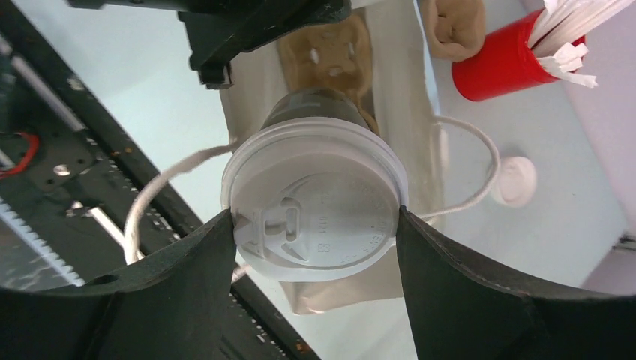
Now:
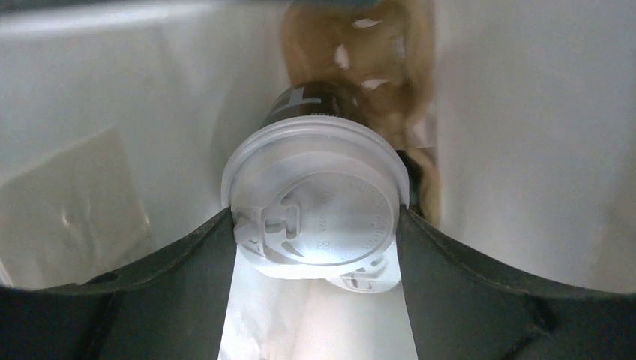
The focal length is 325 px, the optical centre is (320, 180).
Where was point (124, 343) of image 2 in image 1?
on the gripper
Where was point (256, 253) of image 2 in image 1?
moved
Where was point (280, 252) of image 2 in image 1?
moved
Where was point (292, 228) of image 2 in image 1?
moved
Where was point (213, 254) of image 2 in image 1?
on the gripper
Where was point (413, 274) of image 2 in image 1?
on the gripper
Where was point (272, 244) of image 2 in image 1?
moved
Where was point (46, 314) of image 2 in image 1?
on the gripper
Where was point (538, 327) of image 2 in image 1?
on the gripper
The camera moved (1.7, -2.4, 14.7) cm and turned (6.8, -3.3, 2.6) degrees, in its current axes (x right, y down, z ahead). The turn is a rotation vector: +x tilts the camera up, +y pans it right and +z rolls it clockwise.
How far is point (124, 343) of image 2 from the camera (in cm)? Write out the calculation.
Same point in image 1: it moves with the camera, so can't triangulate
Depth by eye ~ 6.1 cm
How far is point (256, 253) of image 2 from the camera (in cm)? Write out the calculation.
Same point in image 1: it moved, so can't triangulate
Depth by eye ~ 14.9 cm
